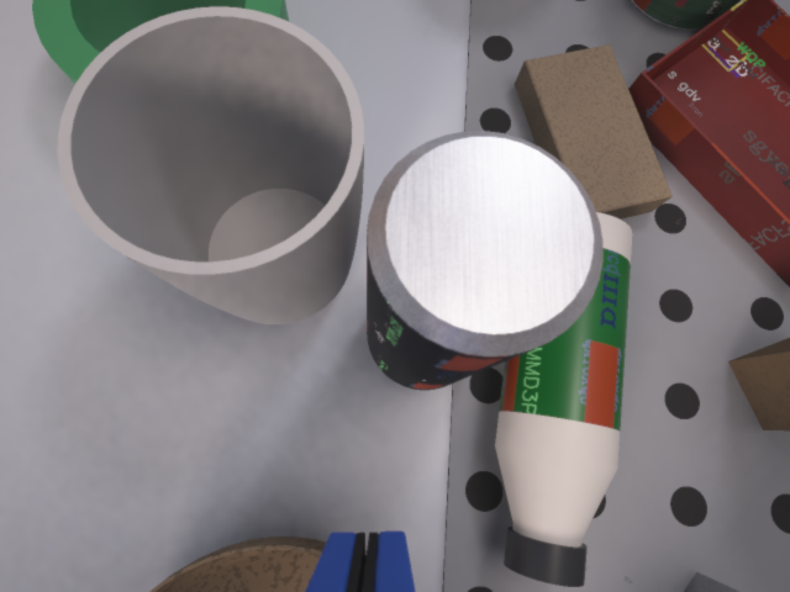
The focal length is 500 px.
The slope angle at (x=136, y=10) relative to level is 90 deg.
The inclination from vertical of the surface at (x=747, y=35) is 1 deg.
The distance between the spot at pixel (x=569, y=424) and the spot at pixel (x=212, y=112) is 0.18 m.
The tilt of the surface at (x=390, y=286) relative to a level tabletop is 45 deg.
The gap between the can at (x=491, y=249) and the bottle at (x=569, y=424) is 0.01 m.
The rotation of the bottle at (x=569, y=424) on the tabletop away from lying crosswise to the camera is 80 deg.
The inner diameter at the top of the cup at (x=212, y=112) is 0.08 m.
